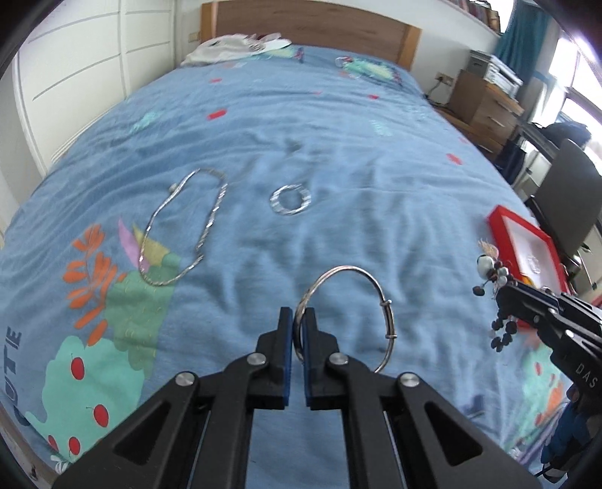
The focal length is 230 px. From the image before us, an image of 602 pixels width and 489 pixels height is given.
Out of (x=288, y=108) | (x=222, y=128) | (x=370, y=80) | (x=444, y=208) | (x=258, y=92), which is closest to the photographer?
(x=444, y=208)

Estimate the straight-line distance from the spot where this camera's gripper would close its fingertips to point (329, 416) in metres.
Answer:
0.094

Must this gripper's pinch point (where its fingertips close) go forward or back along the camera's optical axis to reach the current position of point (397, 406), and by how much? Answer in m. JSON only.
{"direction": "back", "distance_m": 0.073}

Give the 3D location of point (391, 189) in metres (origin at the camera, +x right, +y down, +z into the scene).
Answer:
(0.129, -0.088, 0.291)

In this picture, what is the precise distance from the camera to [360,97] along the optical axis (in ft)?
1.910

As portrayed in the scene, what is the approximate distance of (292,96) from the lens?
481 millimetres

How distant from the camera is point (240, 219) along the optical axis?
235 mm

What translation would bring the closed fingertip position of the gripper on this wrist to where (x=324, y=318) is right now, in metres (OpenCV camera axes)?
(0.023, 0.021, 0.059)

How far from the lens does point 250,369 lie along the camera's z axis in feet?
0.238

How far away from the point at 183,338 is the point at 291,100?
1.734 feet

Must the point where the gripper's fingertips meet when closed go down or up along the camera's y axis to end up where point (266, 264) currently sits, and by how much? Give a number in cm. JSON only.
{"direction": "up", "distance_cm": 2.5}

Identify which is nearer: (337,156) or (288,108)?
(337,156)

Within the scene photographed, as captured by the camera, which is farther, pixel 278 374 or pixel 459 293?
pixel 459 293

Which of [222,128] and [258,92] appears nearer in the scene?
[222,128]

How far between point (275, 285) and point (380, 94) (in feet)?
2.812

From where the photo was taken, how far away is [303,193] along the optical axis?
26.3 cm

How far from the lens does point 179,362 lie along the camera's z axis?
0.153m

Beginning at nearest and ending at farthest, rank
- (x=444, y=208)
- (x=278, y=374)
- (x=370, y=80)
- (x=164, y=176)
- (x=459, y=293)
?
(x=278, y=374)
(x=459, y=293)
(x=164, y=176)
(x=444, y=208)
(x=370, y=80)

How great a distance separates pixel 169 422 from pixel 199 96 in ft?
2.150

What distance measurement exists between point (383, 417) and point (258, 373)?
0.147 feet

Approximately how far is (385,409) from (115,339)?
0.703ft

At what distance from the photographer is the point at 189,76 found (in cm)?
64.8

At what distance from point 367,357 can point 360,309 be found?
43 mm

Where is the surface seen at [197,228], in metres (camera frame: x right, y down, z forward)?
(-0.104, -0.026, 0.222)

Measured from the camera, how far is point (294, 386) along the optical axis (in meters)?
0.157

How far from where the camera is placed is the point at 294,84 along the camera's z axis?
581mm

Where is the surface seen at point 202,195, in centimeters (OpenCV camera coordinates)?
(-10.9, -6.6, 24.4)
